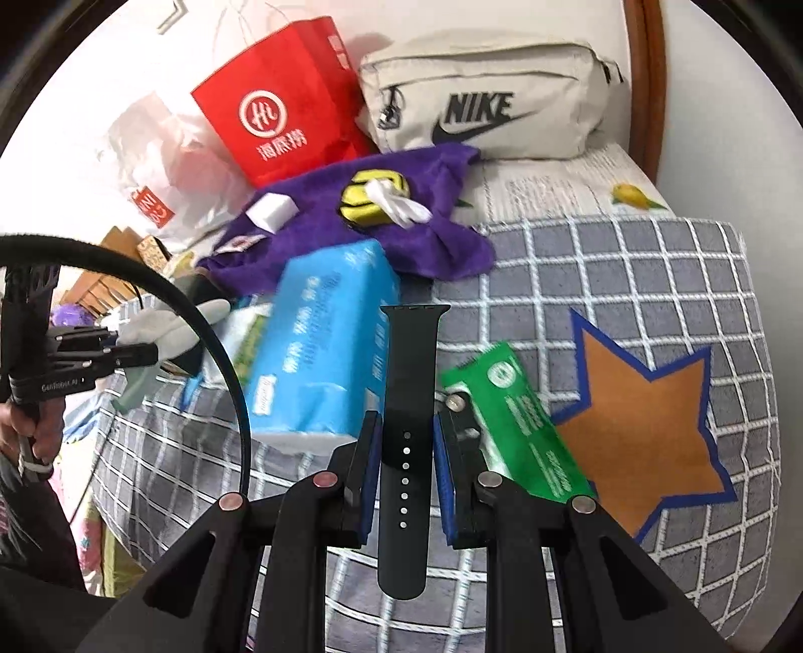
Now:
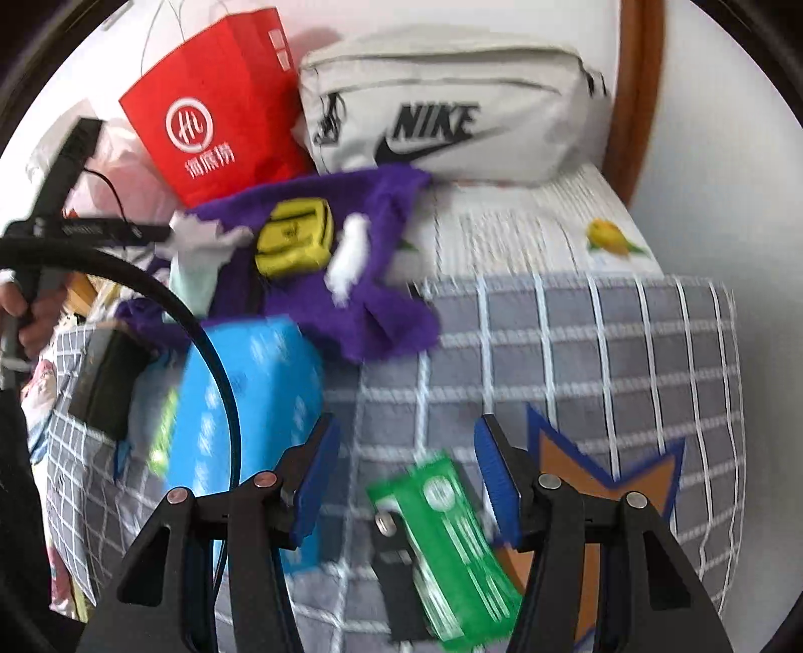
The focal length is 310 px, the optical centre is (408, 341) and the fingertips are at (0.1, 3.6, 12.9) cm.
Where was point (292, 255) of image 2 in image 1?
[374, 206]
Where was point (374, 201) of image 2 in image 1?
[435, 168]
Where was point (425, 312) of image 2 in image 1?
[483, 241]
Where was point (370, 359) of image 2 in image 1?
[440, 278]
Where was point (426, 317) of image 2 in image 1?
[484, 244]
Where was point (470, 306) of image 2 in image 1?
[518, 238]
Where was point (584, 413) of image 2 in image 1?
[619, 317]
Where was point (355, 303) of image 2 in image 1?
[428, 231]
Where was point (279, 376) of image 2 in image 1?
[370, 274]
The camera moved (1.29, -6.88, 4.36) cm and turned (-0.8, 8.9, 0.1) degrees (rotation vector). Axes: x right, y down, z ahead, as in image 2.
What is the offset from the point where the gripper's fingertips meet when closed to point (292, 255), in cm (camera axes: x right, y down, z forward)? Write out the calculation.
Same point in image 1: (374, 206)
Lens distortion: too large to triangulate
Estimated depth ≈ 24.5 cm
Right of the camera ≈ -9.9 cm
Down from the camera ≈ -7.4 cm
Offset = (right, down, depth) - fingertips = (-9.9, -7.4, 24.5) - (0.1, 3.6, 12.9) = (-10.0, -11.0, 11.6) cm
Between the fingers? no
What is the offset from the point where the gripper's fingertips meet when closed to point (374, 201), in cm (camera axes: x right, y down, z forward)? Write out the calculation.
Same point in image 1: (435, 168)
Lens distortion: too large to triangulate
Estimated depth ≈ 26.7 cm
Right of the camera ≈ -3.1 cm
Down from the camera ≈ -13.1 cm
Offset = (right, down, depth) - fingertips = (-3.1, -13.1, 26.7) - (0.1, 3.6, 12.9) = (-3.2, -16.7, 13.8) cm
Between the fingers? no
